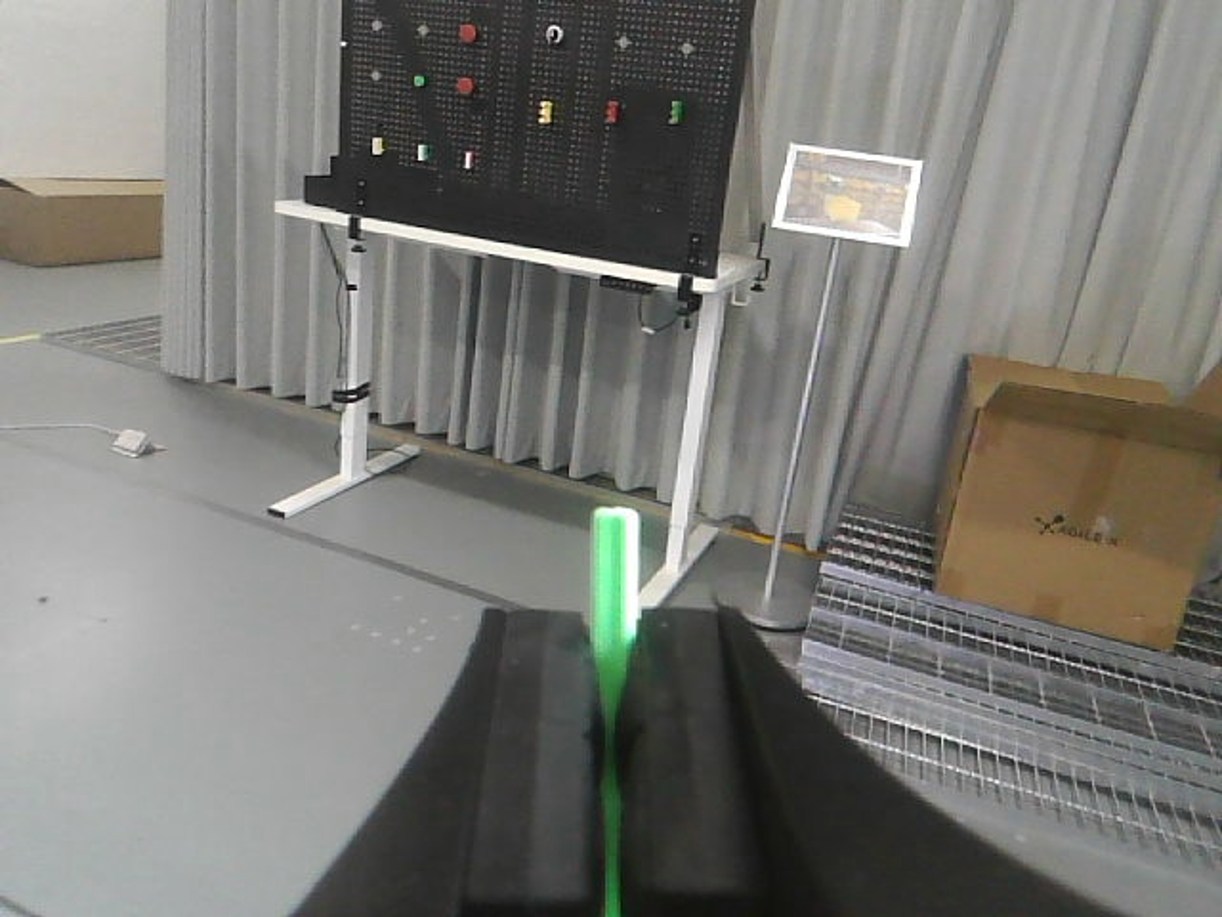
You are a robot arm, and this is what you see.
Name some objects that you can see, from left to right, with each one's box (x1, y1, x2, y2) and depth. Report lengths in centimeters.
metal grate: [42, 315, 160, 369]; 395.4 cm
white power adapter: [111, 428, 155, 458]; 294.0 cm
gray curtain: [164, 0, 1222, 544]; 241.2 cm
white standing desk: [269, 201, 760, 608]; 263.7 cm
black pegboard: [306, 0, 754, 277]; 204.0 cm
sign stand: [718, 145, 922, 630]; 205.8 cm
metal grate: [798, 510, 1222, 871]; 182.1 cm
brown cardboard box: [936, 355, 1222, 650]; 199.0 cm

